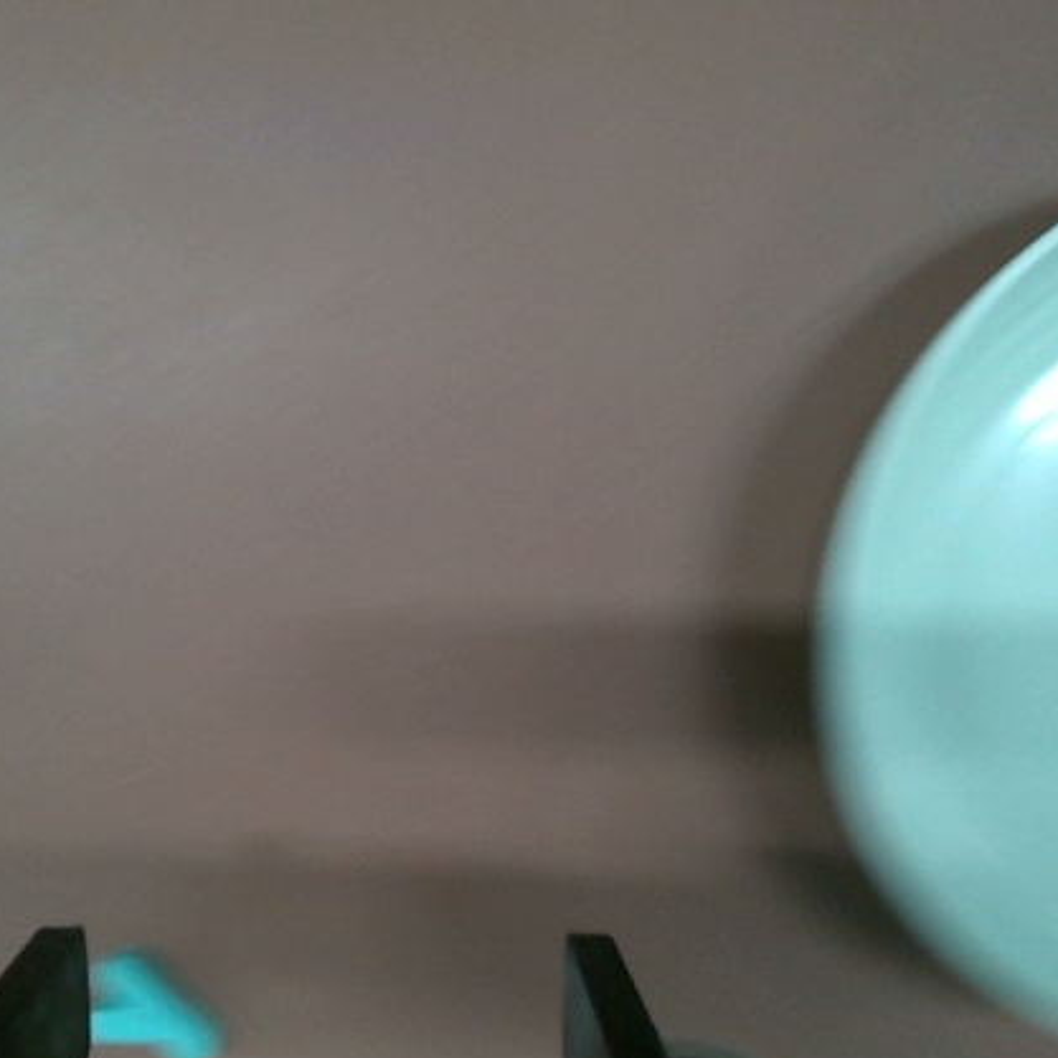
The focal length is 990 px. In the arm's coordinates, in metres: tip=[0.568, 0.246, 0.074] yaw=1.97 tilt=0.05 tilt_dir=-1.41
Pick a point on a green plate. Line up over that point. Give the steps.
Green plate: at (1013, 569)
Spot straight below the gripper: (364, 821)
Offset right in the picture ≈ 0.148 m
Offset up in the picture ≈ 0.061 m
Picture right, in the arm's axes = (cos(yaw), sin(yaw)) = (cos(1.97), sin(1.97)) = (-0.389, 0.921)
Picture up, in the arm's axes = (-sin(yaw), cos(yaw)) = (-0.921, -0.389)
Move = offset right · picture right + offset up · picture up = 0.148 · (-0.389, 0.921) + 0.061 · (-0.921, -0.389) = (-0.114, 0.113) m
Goal = tip + move = (0.568, 0.246) + (-0.114, 0.113) = (0.454, 0.359) m
Distance to move = √((-0.114)² + 0.113²) = 0.161 m
Lined up before moving (within 0.02 m)? 0.161 ≥ 0.02, so no
